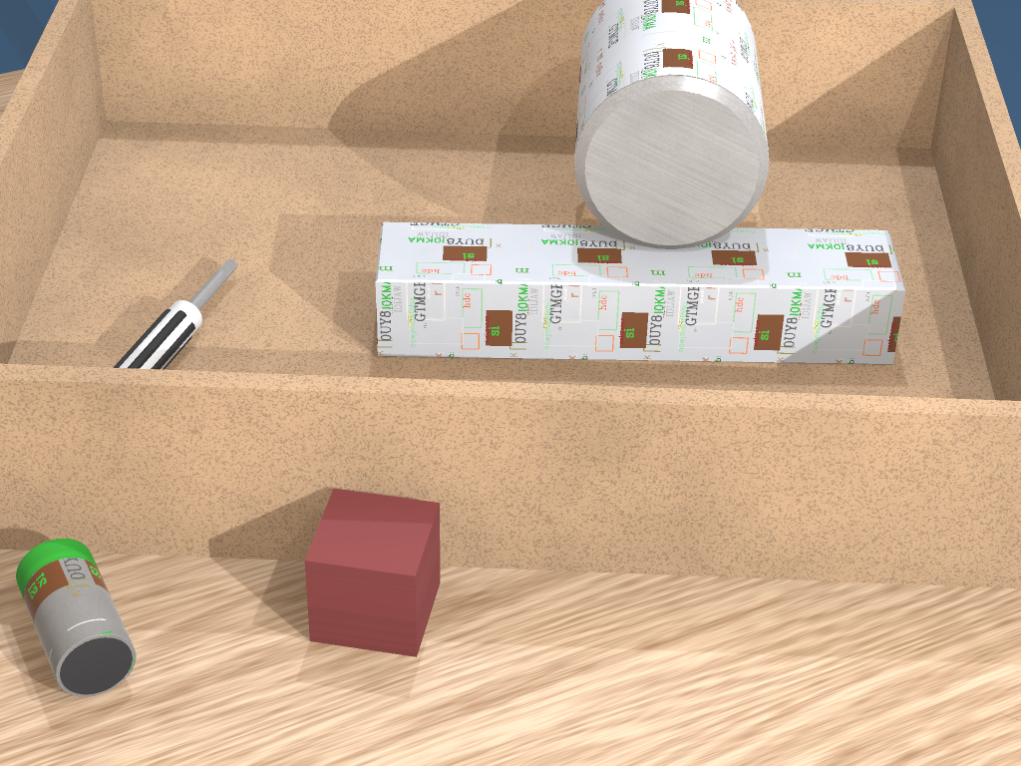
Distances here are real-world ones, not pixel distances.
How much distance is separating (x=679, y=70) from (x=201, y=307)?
212 mm

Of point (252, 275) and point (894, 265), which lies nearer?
point (894, 265)

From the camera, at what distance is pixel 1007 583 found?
67.2 centimetres

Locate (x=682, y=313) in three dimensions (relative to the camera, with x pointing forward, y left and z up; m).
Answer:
(0.754, -0.066, 0.027)

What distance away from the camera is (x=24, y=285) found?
0.780 m

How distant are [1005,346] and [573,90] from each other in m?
0.250

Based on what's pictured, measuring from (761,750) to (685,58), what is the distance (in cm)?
26.9

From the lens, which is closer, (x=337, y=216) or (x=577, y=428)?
(x=577, y=428)

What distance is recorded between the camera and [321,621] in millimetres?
641

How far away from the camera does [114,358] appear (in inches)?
30.09

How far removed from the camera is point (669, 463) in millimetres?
645

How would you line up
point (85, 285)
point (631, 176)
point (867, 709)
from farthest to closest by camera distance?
point (85, 285) → point (631, 176) → point (867, 709)

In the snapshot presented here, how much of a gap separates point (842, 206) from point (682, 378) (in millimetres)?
149

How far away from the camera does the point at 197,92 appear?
0.900m

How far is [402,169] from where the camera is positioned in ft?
2.890

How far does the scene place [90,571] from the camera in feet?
2.098

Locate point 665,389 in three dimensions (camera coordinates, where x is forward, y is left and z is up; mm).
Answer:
(636, -51, -2)
